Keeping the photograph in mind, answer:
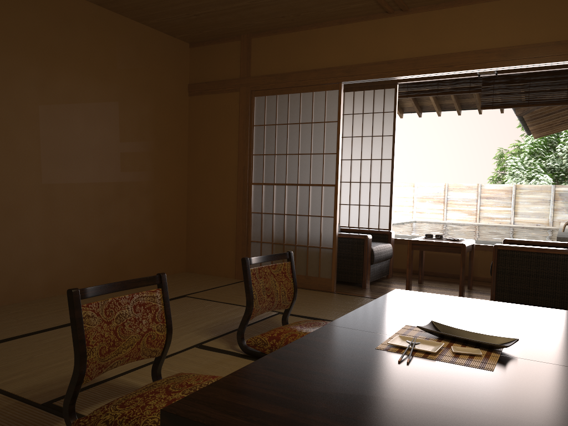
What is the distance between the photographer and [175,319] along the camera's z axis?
346cm

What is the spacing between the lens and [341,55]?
4473 mm

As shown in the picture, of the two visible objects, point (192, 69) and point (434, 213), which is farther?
point (434, 213)

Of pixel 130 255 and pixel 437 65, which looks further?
pixel 130 255

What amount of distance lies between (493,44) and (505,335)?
269 centimetres

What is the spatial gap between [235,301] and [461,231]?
5.53 metres

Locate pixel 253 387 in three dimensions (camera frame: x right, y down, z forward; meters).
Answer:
(-0.09, 0.47, 1.40)

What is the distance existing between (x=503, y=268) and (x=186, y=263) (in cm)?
324

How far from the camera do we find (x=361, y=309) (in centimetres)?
241

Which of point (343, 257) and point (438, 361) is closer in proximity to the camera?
point (438, 361)

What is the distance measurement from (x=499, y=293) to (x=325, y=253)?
357 centimetres

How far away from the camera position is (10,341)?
2864 mm

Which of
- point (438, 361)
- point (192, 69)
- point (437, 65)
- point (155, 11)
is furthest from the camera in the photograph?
point (192, 69)

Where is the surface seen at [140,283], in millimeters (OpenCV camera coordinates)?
(-605, 253, 2066)

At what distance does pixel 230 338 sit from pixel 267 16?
2935 millimetres

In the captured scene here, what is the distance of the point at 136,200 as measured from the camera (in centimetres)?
480

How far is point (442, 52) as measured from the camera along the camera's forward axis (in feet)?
13.2

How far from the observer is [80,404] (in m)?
2.06

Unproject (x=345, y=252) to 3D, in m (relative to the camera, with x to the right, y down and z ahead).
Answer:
(0.61, 0.30, 4.90)

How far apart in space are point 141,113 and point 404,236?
3.78m

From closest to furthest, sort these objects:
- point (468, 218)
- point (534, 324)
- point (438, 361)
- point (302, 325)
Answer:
1. point (438, 361)
2. point (534, 324)
3. point (302, 325)
4. point (468, 218)

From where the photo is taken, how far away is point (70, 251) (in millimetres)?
4192

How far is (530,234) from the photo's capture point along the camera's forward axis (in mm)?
8170
